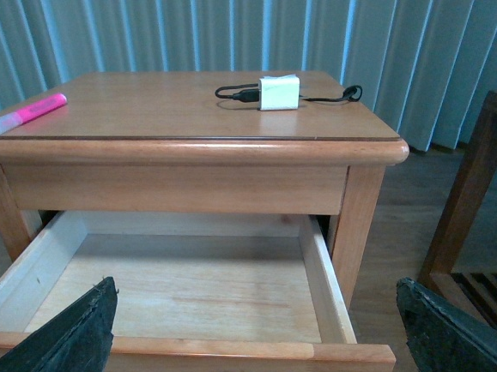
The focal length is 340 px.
1. How far is the pink marker from my fingertips? Tell me briefly.
Around 15.1 inches to the pink marker.
2. Distance, please: fingertips to the drawer at x=231, y=304. Tell me briefly.
Approximately 12.8 inches.
